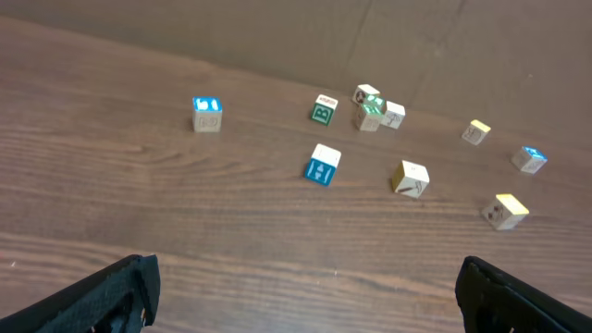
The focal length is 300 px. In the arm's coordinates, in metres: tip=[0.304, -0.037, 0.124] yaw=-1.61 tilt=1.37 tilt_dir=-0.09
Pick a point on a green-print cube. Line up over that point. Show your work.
Green-print cube: at (326, 105)
Where the gripper would land: below the picture
Offset right in the picture ~ 0.069 m
Offset up in the picture ~ 0.344 m
Picture right, in the arm's axes = (cos(yaw), sin(yaw)) = (cos(-1.61), sin(-1.61)) = (-0.039, -0.999)
Picture up, in the arm's axes = (-sin(yaw), cos(yaw)) = (0.999, -0.039)
Move = offset right * picture right + offset up * picture up = 0.069 * (-0.039, -0.999) + 0.344 * (0.999, -0.039) = (0.341, -0.082) m
New position = tip + move = (0.304, -0.037) + (0.341, -0.082) = (0.645, -0.119) m
Length of the move = sqrt(0.341**2 + (-0.082)**2) = 0.351 m
Lined up to begin with (within 0.02 m)? 0.351 >= 0.02, so no
